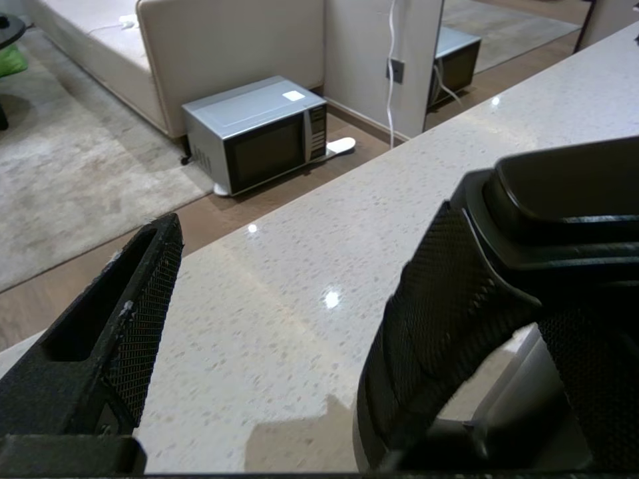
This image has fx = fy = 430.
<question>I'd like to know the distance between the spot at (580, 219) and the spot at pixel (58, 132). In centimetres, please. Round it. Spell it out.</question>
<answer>two hundred thirty-four centimetres</answer>
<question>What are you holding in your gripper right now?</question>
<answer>Nothing is visible between the gripper's fingers, so it appears to be empty.</answer>
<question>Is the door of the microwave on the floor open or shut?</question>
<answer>The microwave's door is shut.</answer>
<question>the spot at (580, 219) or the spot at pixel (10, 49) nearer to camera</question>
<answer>the spot at (580, 219)</answer>
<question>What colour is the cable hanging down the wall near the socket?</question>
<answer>White</answer>
